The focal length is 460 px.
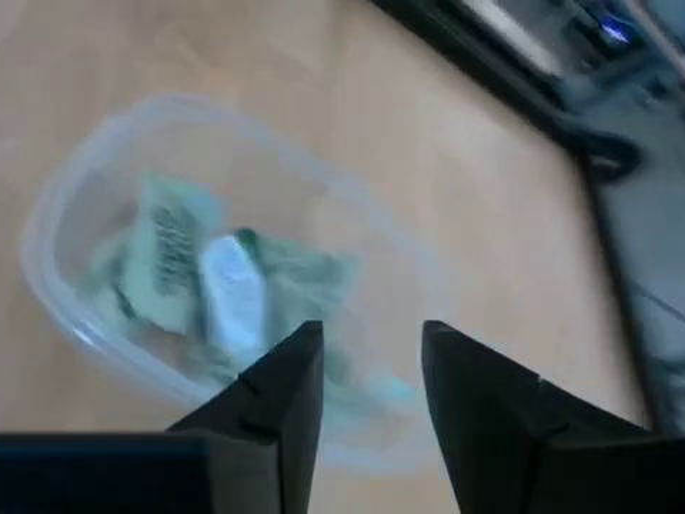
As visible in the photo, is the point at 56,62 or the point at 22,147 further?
the point at 56,62

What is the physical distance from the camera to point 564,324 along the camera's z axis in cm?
34.0

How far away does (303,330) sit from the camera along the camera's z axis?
0.325 ft

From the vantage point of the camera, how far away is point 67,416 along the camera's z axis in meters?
0.14

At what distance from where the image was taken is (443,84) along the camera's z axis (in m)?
0.38

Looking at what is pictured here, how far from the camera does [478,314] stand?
0.28 metres

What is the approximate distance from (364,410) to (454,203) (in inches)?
6.55

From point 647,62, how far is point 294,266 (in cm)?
283.3

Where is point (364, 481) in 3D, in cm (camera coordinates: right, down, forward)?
(0.9, 9.2, 18.9)

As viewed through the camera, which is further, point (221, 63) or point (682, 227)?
point (682, 227)

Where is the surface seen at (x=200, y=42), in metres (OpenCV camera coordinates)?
(-0.072, -0.109, 0.231)

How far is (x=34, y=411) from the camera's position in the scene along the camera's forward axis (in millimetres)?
131

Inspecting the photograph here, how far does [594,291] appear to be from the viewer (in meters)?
0.39

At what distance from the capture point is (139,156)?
18.5 centimetres

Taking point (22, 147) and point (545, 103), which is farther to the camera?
point (545, 103)

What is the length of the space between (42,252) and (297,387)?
12.4cm

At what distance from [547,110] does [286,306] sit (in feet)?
1.21
